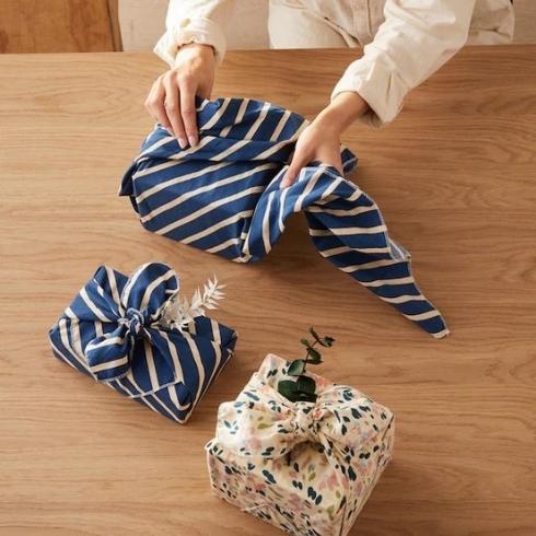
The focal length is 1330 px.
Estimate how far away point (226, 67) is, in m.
2.39
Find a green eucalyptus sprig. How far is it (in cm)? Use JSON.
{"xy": [299, 370], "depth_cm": 168.5}
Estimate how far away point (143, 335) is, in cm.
188.9
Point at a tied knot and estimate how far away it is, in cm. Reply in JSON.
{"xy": [307, 420], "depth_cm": 167.7}
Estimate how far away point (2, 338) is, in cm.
197.8
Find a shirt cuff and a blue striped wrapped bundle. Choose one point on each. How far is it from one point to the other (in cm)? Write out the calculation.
Shirt cuff: at (374, 90), depth ≈ 217.1 cm
Blue striped wrapped bundle: at (257, 204), depth ≈ 201.6 cm
Offset in the image plane ≈ 27.1 cm
Depth offset = 217.1 - 201.6 = 15.5 cm
Distance = √(offset in the image plane² + depth offset²) = √(27.1² + 15.5²) = 31.2 cm
